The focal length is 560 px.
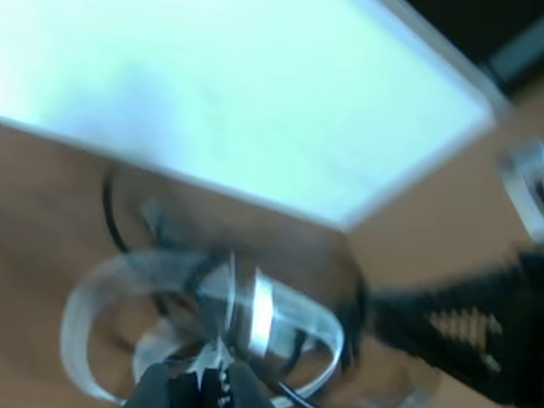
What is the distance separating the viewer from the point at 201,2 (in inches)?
23.48

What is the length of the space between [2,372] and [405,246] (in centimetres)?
78.8

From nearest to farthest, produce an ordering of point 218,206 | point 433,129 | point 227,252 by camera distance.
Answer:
point 227,252
point 218,206
point 433,129

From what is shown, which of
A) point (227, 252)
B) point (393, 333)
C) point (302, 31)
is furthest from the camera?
point (227, 252)

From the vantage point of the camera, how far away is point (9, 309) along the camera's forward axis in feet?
1.641

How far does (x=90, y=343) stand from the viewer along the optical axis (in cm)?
54.0

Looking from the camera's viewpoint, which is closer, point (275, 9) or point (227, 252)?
point (275, 9)

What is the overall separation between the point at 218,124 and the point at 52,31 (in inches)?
10.83

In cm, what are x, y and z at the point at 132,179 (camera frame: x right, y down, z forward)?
(-19.4, -3.4, 75.6)

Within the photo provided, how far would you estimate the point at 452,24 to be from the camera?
0.880m

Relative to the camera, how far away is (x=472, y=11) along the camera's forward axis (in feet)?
2.878

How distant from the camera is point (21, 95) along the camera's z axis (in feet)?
1.993

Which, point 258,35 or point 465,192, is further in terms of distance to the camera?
point 465,192

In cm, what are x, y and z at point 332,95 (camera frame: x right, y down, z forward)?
(8.2, -15.5, 80.9)

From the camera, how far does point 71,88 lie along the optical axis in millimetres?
627

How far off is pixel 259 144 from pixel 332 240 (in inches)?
13.52

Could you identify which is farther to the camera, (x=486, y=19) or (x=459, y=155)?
(x=459, y=155)

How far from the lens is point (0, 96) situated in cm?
59.8

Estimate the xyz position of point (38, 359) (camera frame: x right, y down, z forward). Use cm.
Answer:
(-21.6, 14.4, 49.4)

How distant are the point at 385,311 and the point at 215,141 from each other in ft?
1.685

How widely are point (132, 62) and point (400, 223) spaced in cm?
64.7

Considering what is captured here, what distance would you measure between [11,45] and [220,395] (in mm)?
571

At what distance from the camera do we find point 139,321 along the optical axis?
61.3cm
